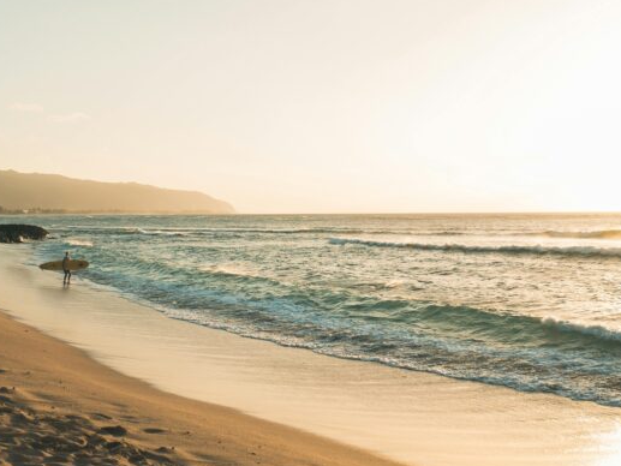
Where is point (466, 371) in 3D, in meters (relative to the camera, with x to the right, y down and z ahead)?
(3.02, 2.67, 13.14)

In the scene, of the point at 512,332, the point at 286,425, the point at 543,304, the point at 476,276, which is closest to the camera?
the point at 286,425

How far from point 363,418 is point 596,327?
879 cm

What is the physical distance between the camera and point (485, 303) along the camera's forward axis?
2089cm

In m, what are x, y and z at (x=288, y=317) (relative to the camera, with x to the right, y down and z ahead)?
(-0.66, 2.45, 19.24)

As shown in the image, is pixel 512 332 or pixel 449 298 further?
pixel 449 298

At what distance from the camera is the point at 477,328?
17.3 meters

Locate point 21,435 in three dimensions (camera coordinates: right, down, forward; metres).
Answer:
(-3.09, 2.14, 6.94)

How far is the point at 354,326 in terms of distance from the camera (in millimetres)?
17892

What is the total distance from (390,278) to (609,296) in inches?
335

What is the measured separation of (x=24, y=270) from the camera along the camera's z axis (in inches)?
1301

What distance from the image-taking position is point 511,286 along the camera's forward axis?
2574 centimetres

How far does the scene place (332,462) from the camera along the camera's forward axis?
24.7ft

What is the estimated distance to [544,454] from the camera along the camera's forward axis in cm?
856

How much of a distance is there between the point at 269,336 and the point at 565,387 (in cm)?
717

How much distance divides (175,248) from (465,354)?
132ft

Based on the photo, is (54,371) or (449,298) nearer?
(54,371)

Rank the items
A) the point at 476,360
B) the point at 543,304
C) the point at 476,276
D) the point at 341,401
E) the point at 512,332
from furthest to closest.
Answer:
1. the point at 476,276
2. the point at 543,304
3. the point at 512,332
4. the point at 476,360
5. the point at 341,401

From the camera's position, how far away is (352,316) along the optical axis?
63.7 ft

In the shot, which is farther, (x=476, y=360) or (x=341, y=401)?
(x=476, y=360)

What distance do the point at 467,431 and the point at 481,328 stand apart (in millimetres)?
8082

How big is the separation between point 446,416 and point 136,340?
805 cm

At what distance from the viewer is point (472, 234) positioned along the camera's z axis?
75.5 m
